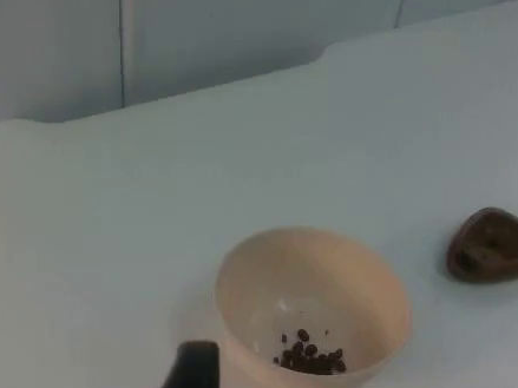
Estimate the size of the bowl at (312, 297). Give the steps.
Physical size ≈ 14.4 cm
Edge pixels: (242, 241), (369, 377)
Size in the image = √((369 − 242)² + (377 − 241)²) = 186 px
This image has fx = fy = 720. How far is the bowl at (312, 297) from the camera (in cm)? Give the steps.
Depth = focal length × physical size / size in the image = 720 × 14.4 / 186 = 55.7 cm
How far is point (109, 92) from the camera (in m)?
0.839
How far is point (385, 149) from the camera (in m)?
0.801
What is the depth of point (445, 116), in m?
0.856
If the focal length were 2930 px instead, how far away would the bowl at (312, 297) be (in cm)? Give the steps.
Depth = focal length × physical size / size in the image = 2930 × 14.4 / 186 = 226.8 cm
